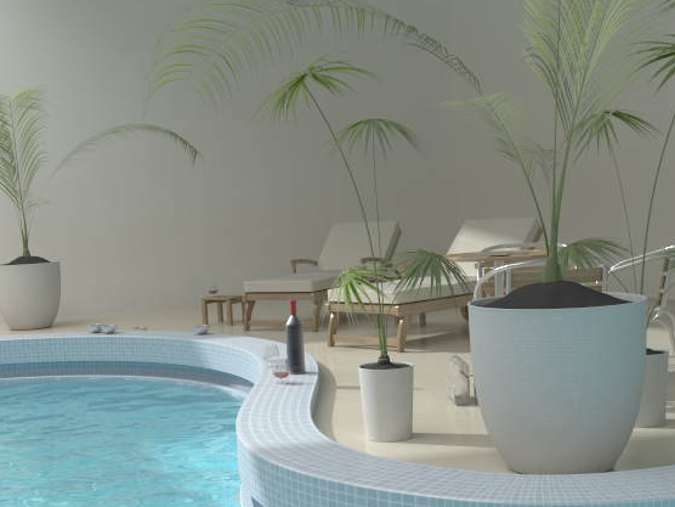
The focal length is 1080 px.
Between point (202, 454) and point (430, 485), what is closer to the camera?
point (430, 485)

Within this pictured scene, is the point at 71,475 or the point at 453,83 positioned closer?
the point at 71,475

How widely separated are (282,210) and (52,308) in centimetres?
319

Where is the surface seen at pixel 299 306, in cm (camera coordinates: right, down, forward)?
(-40, 57, 1135)

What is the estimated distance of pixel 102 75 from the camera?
38.3 feet

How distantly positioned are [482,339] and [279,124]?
875 centimetres

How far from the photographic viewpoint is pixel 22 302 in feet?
33.5

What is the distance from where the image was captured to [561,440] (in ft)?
12.8

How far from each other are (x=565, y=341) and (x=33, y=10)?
9000mm

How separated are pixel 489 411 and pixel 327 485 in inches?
27.2

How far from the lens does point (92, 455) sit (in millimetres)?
5862

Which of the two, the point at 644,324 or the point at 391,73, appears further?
the point at 391,73

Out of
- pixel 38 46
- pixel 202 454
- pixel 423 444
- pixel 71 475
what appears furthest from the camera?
pixel 38 46

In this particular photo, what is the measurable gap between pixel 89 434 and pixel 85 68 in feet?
20.1

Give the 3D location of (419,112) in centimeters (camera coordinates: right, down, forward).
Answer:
(98, -168, 1320)

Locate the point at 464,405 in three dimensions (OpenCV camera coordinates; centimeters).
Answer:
(64, 77, 548)

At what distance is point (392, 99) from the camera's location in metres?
13.1

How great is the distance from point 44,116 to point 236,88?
218 cm

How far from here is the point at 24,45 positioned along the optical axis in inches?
447

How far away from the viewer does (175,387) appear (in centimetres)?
807

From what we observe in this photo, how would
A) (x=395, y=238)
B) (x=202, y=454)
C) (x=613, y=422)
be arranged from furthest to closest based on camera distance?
(x=395, y=238) → (x=202, y=454) → (x=613, y=422)

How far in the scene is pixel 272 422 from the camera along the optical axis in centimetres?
487

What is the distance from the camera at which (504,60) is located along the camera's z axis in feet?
40.4
